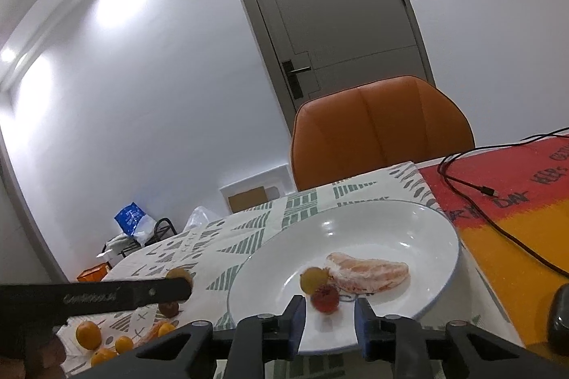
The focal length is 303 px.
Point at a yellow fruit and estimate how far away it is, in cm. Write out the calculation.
Position in the image: (313, 280)
Edge pixels: (300, 287), (326, 269)
Apparent span = √((326 − 300)² + (287 − 269)²) = 32 px
Physical span ≈ 2.8 cm
Depth = focal length × physical span ÷ apparent span = 303 × 2.8 ÷ 32 = 26.5 cm
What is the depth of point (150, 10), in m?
1.26
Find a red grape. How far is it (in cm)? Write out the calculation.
Position in the image: (325, 298)
Edge pixels: (316, 309), (338, 290)
Apparent span = √((338 − 316)² + (309 − 290)²) = 29 px
Physical span ≈ 2.4 cm
Depth = focal length × physical span ÷ apparent span = 303 × 2.4 ÷ 29 = 25.1 cm
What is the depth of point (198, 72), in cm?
148.6
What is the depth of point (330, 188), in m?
0.53
